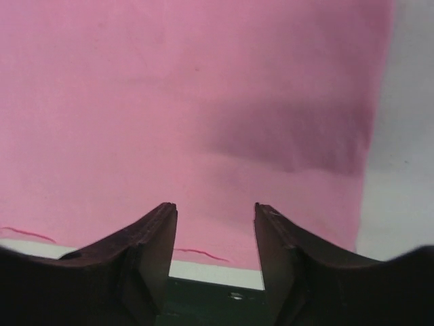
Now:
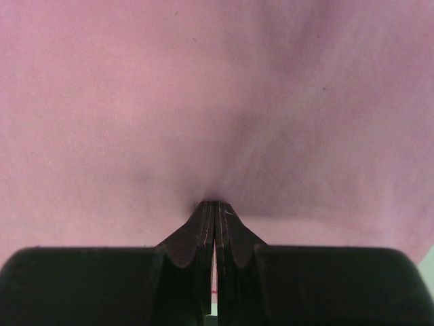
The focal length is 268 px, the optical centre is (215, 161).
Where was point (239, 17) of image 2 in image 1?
[118, 49]
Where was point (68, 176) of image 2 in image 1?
[69, 163]
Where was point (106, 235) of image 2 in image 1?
[100, 205]
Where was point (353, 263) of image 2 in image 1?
on the gripper
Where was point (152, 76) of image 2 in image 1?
[90, 92]
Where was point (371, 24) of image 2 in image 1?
[190, 33]
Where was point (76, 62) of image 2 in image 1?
[53, 92]
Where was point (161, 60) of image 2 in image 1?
[90, 82]
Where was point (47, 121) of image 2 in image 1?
[50, 129]
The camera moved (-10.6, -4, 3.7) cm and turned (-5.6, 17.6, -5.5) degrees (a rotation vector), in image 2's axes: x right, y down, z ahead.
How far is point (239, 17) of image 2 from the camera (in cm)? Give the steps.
In image 1: (118, 49)
Lens distortion: small
Corrected for the turn = (118, 49) rotated by (5.6, -17.6, 5.5) degrees = (17, -23)
Shift in x = 17 − 239 = -222 px
Pixels from centre = 17 − 215 = -198 px
Depth = (focal length × move right − pixels from centre × move ahead) ÷ shift = (268 × (-10.6) − (-198) × 3.7) ÷ (-222) = (-2840.8 − (-732.6)) ÷ (-222) = -2108.2 ÷ (-222) = 9.5 cm
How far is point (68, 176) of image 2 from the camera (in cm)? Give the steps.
In image 1: (69, 163)
Lens distortion: small
Corrected for the turn = (69, 163) rotated by (5.6, -17.6, 5.5) degrees = (-64, 111)
Shift in x = -64 − 68 = -132 px
Pixels from centre = -64 − 215 = -279 px
Depth = (focal length × move right − pixels from centre × move ahead) ÷ shift = (268 × (-10.6) − (-279) × 3.7) ÷ (-132) = (-2840.8 − (-1032.3)) ÷ (-132) = -1808.5 ÷ (-132) = 13.7 cm
